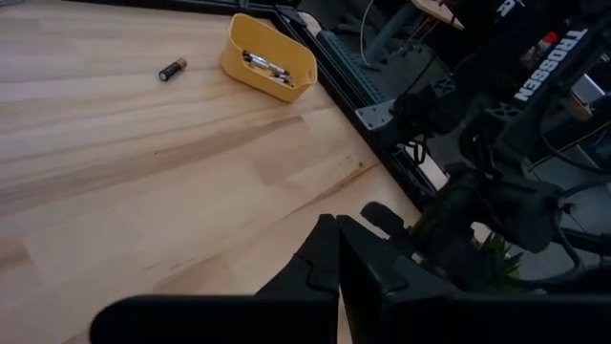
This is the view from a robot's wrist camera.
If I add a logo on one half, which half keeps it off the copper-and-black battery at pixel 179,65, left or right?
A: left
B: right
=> B
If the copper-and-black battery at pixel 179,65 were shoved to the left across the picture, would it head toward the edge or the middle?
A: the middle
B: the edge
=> B
